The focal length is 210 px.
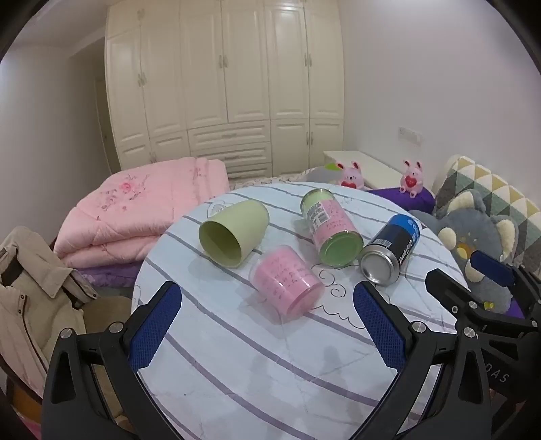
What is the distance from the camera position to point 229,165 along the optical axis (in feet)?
6.48

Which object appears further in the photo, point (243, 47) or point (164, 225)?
point (243, 47)

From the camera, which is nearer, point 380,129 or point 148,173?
point 148,173

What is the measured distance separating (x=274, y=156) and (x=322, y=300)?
6.336 feet

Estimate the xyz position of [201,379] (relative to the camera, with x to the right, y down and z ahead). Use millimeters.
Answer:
(-64, 154, 156)

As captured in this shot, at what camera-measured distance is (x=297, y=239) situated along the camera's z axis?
0.34 meters

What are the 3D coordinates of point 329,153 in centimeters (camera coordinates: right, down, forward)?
(54.5, -60.3, 168.6)

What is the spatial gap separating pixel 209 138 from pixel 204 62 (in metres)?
0.76

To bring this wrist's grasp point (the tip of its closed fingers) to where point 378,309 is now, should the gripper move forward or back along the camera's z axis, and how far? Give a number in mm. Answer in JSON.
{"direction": "back", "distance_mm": 51}

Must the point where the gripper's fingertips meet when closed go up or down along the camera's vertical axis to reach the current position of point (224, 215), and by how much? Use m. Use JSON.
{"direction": "up", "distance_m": 0.045}

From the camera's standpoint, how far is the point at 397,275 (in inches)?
8.63

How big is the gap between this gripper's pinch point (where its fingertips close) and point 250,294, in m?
0.14

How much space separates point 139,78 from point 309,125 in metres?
1.75

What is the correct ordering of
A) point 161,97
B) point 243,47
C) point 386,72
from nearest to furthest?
point 386,72
point 243,47
point 161,97

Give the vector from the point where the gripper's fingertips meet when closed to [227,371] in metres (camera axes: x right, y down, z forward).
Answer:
(-0.038, 0.112, 0.036)

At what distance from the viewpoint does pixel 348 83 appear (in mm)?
1599

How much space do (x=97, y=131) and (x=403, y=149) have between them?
3.93 metres

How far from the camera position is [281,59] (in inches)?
58.46

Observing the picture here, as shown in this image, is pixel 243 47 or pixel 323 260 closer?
pixel 323 260

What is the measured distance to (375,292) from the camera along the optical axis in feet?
0.30

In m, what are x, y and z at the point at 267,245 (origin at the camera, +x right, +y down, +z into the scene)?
(0.002, 0.036, 0.335)

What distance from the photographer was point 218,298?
24.9 cm

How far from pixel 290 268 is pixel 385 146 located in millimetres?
1617

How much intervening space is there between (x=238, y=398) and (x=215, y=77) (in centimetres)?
203.4

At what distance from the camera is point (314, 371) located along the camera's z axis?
0.537ft

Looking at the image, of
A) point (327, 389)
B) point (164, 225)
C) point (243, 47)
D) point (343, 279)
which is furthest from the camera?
point (243, 47)

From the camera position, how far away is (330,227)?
269 millimetres
